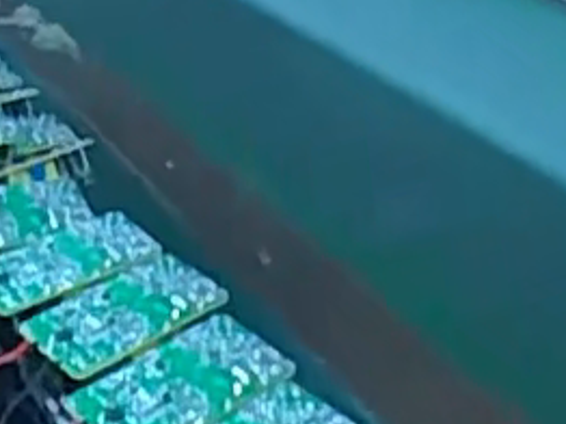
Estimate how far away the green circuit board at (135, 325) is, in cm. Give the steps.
Edge pixels: (44, 357), (204, 274)
True size ≈ 6.0 cm
Size in pixels = √((204 - 44)² + (357 - 274)²) = 180 px
Focal length ≈ 1250 px
Distance from the camera = focal length · true size / size in pixels = 1250 · 6.0 / 180 = 41.7 cm
